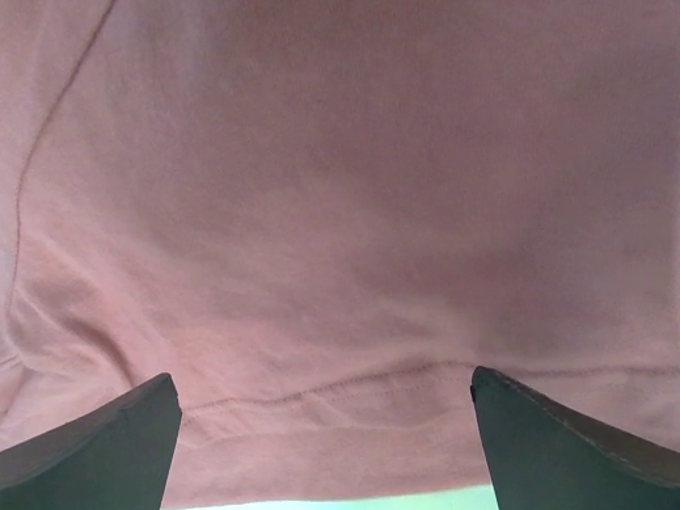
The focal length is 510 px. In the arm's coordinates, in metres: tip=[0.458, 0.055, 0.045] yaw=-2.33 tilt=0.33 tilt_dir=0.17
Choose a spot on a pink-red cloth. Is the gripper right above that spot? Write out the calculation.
Pink-red cloth: pixel (312, 207)
Spot straight below the gripper: (338, 321)
Error right in the image ≈ -0.009 m
Error up in the image ≈ 0.038 m
Image right, in the arm's axes = (cos(yaw), sin(yaw)) = (cos(-2.33), sin(-2.33)) = (-0.688, -0.725)
Image up, in the arm's axes = (-sin(yaw), cos(yaw)) = (0.725, -0.688)
Move = error right × image right + error up × image up = -0.009 × (-0.688, -0.725) + 0.038 × (0.725, -0.688) = (0.034, -0.020) m
New position = tip + move = (0.458, 0.055) + (0.034, -0.020) = (0.492, 0.035) m
Length of the move = √(0.034² + (-0.020)²) = 0.039 m
Lined up (within 0.02 m)? 0.039 ≥ 0.02, so no
